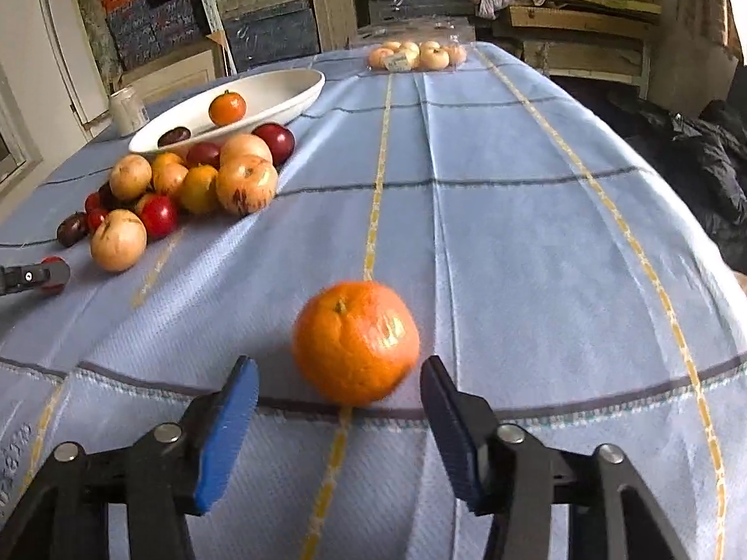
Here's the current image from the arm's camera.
Suppose the orange @ x=354, y=337 is moved to where the dark brown fruit @ x=72, y=229 now sits. Which way does it go in the image, left or right? Return JSON.
=> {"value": "left"}
If y coordinates were measured upward from the bottom edge of the photo, which of the orange @ x=354, y=337 or the dark brown fruit @ x=72, y=229 would have the smaller y? Return JSON.
=> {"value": "the orange"}
Suppose a hand passes sideways just in front of the lens, blocking the dark brown fruit @ x=72, y=229 earlier than the orange @ x=354, y=337. From which side, right or left, did it enter? Return JSON.
=> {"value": "left"}
